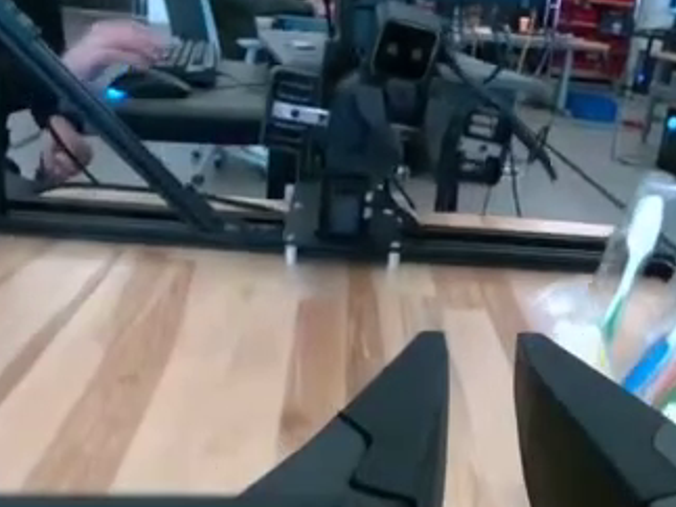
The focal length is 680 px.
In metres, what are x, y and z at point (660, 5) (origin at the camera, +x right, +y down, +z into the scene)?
(2.469, -1.906, 4.901)

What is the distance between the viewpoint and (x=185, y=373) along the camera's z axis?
507 millimetres

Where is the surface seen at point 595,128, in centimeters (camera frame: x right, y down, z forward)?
(207.9, -100.7, 525.0)

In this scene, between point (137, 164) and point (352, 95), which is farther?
point (137, 164)

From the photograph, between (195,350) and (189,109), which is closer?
(195,350)

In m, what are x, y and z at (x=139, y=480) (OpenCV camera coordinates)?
(-0.112, 0.130, 0.405)

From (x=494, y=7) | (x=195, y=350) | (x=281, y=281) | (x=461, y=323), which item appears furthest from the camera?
(x=494, y=7)

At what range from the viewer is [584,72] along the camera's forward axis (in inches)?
204.09

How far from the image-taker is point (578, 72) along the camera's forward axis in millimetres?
5200

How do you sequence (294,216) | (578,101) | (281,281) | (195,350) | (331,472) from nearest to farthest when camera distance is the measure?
(331,472) < (195,350) < (281,281) < (294,216) < (578,101)

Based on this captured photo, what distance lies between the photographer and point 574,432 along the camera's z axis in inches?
2.87

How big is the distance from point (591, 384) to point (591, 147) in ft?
18.09

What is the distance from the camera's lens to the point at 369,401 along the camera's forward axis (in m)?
0.08

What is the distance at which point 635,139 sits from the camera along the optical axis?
517.6 centimetres

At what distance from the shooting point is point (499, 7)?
3.291ft

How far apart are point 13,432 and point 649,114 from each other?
5522mm

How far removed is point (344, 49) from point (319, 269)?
23.5cm

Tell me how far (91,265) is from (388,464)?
65.3cm

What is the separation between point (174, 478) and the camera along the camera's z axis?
1.336 ft

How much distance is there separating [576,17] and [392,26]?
17.200ft

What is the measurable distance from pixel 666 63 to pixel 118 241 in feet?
17.44

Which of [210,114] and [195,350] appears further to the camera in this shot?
[210,114]

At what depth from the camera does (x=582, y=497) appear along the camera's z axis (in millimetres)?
71
